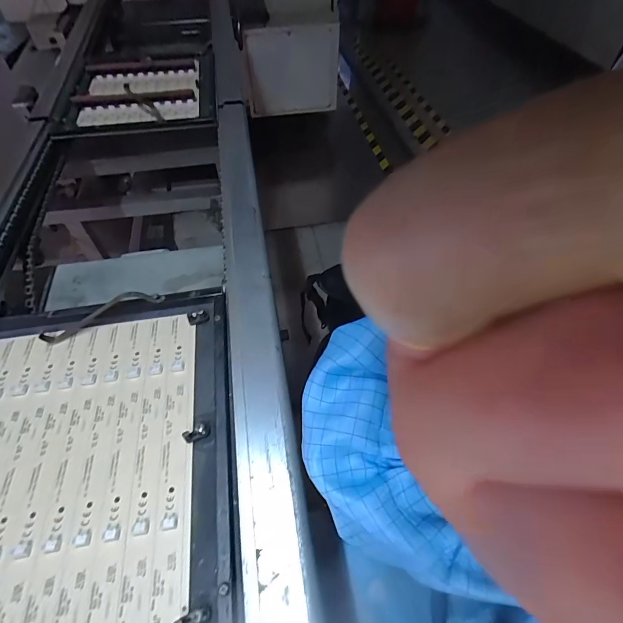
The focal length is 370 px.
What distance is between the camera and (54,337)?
0.36m

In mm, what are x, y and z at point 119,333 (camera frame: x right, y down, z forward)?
(-194, 22, 370)

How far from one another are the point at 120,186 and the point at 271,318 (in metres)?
0.71

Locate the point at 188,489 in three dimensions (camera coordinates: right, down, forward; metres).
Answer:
(-0.096, 0.138, 0.284)

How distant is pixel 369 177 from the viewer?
5.555ft

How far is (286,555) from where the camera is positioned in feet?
0.81

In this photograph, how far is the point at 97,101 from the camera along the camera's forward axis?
2.017 ft

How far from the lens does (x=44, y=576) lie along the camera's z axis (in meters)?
0.25

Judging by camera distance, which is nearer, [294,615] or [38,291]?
[294,615]

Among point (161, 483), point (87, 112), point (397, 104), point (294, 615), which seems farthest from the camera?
point (397, 104)

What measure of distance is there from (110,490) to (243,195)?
0.37m

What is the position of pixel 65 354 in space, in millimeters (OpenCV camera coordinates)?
(-238, 42, 354)

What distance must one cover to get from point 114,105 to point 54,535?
66.1 centimetres

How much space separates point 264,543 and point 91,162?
786mm

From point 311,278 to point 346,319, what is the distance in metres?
0.15

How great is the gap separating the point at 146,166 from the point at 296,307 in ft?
2.23

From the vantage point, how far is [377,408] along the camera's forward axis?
12.8 centimetres

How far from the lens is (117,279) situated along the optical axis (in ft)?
1.82

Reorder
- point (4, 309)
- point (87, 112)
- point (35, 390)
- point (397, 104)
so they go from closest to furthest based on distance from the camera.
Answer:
1. point (35, 390)
2. point (4, 309)
3. point (87, 112)
4. point (397, 104)

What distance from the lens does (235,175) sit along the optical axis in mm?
509

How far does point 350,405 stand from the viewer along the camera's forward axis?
13.0cm

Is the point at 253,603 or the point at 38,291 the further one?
the point at 38,291

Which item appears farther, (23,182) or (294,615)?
(23,182)
